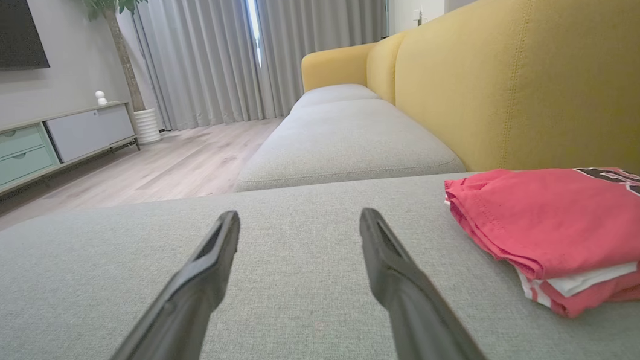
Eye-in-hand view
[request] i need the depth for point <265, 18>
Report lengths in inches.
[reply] 134.2 inches
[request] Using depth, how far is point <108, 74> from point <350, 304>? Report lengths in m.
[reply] 3.726 meters
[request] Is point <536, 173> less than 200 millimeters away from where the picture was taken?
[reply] no
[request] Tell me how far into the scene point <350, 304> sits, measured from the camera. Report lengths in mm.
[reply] 241 millimeters
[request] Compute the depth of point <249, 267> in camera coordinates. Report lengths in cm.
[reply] 29.0 centimeters
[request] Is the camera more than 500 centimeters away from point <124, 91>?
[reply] no
